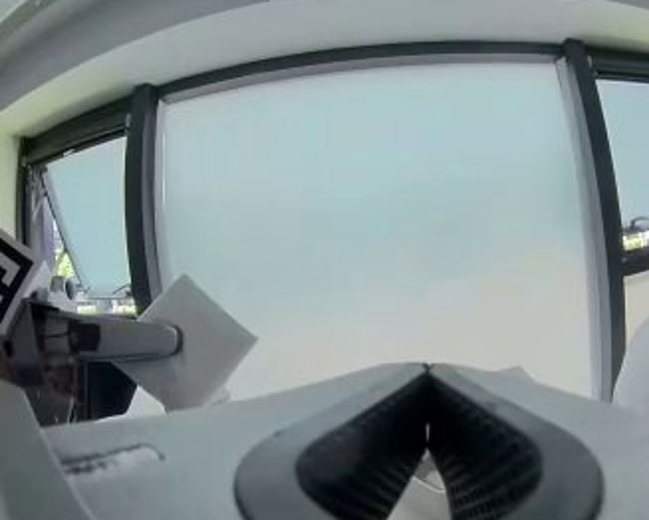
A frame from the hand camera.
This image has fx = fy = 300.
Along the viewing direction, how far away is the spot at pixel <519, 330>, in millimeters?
911 millimeters

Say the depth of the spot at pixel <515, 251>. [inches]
34.9 inches

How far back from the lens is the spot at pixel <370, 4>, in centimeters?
65.4 centimeters

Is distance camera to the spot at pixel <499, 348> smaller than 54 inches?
yep

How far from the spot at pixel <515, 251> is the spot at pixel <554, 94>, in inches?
25.2 inches

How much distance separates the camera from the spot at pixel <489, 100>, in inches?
33.4 inches

